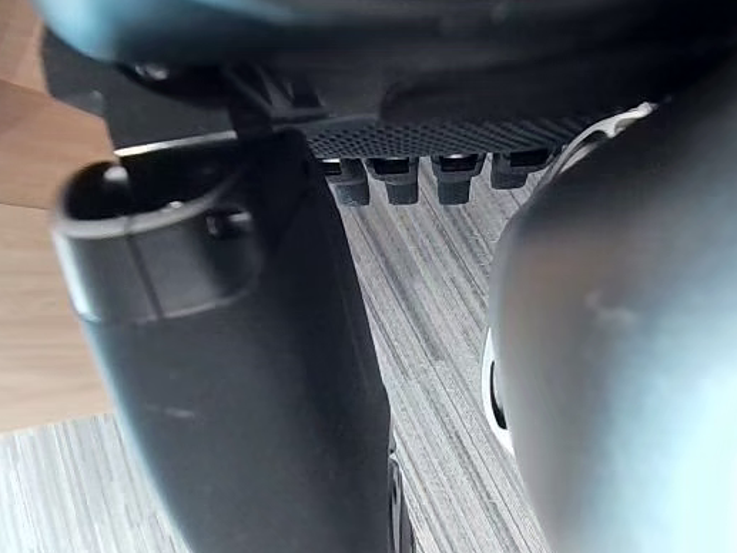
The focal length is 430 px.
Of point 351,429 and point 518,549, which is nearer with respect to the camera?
point 351,429

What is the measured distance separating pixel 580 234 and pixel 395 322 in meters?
0.708

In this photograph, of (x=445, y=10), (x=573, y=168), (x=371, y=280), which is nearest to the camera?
(x=445, y=10)

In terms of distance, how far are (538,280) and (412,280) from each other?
676 mm

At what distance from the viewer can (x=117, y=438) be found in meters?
1.349

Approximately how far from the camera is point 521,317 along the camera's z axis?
2.63 inches

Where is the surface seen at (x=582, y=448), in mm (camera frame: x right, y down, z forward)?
(33, 26, 64)

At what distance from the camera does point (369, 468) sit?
2.82 inches

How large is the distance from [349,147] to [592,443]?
0.060m

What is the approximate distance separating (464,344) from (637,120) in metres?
0.649

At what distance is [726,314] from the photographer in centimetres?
4.7

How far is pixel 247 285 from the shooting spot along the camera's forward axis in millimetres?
51

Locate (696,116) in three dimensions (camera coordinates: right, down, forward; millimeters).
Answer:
(36, -18, 45)

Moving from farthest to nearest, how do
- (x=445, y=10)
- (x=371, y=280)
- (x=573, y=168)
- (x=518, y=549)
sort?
(x=371, y=280)
(x=518, y=549)
(x=573, y=168)
(x=445, y=10)

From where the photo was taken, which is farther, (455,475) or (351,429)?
(455,475)

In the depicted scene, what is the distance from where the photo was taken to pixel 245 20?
43 millimetres

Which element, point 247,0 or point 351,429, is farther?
point 351,429

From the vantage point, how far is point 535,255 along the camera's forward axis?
6.3 cm

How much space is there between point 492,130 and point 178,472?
0.211 ft

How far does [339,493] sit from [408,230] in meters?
0.689

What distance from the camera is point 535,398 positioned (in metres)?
0.071

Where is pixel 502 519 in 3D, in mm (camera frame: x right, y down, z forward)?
(203, 367, 641)

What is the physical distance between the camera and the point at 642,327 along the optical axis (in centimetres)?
5.2
